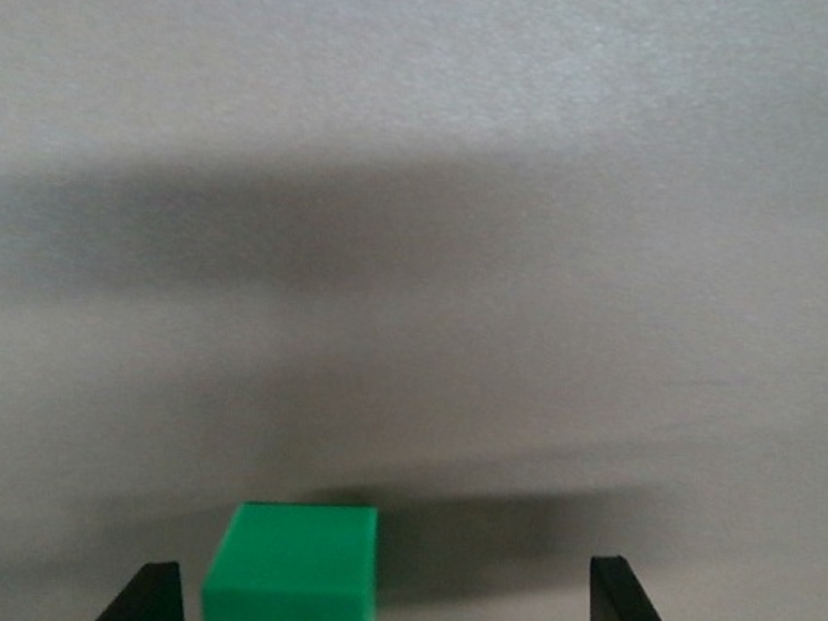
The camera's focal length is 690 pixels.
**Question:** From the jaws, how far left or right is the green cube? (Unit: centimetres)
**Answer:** Left by 2.0 cm

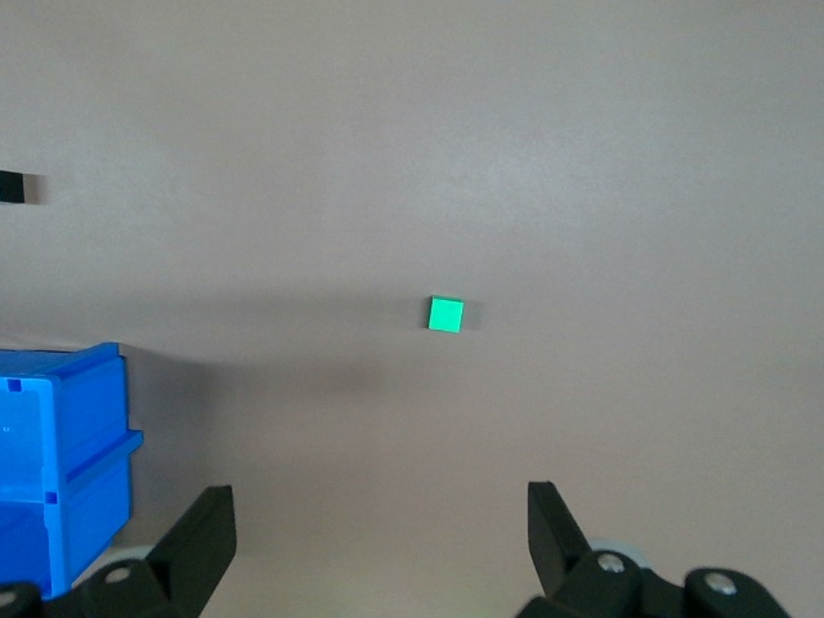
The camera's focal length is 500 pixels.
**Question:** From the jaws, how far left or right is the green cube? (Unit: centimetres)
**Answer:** Right by 5.2 cm

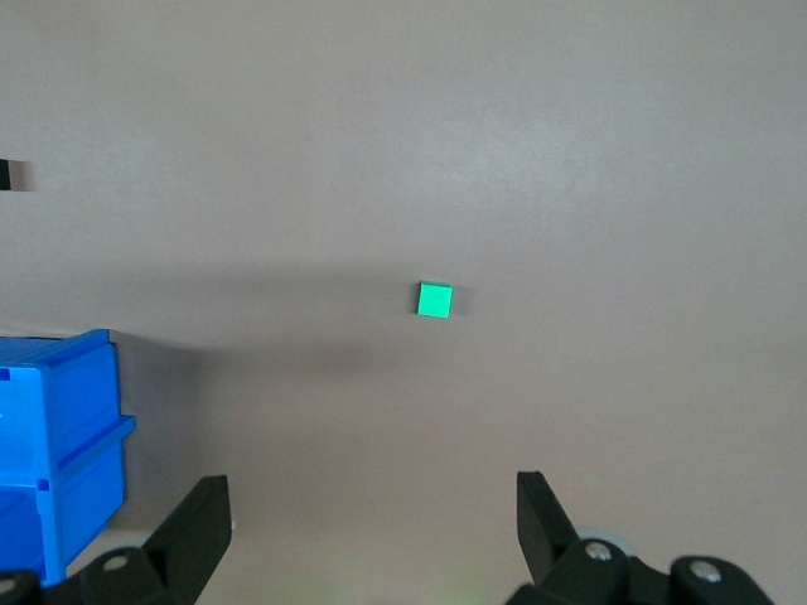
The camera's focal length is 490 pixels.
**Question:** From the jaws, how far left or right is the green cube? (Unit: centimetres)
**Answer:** Right by 4.8 cm

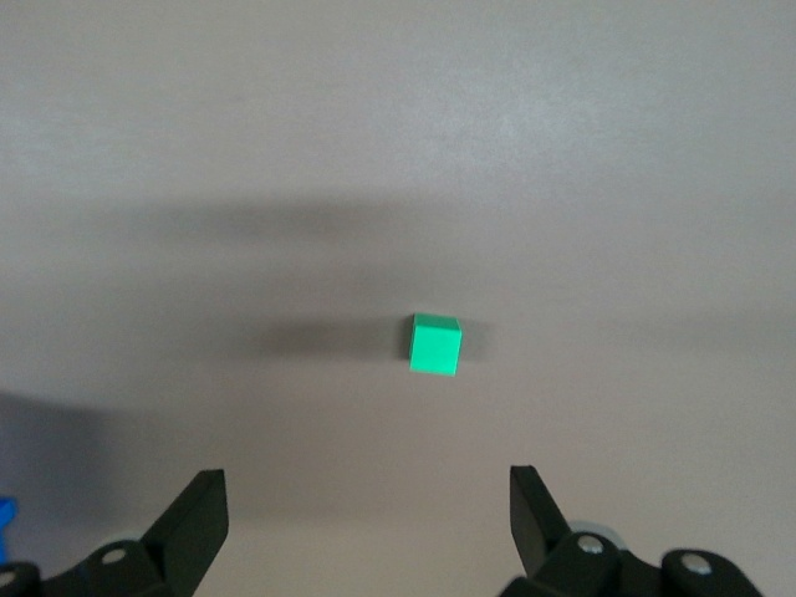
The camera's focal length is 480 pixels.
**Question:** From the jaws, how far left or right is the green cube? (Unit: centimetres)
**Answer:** Right by 3.9 cm

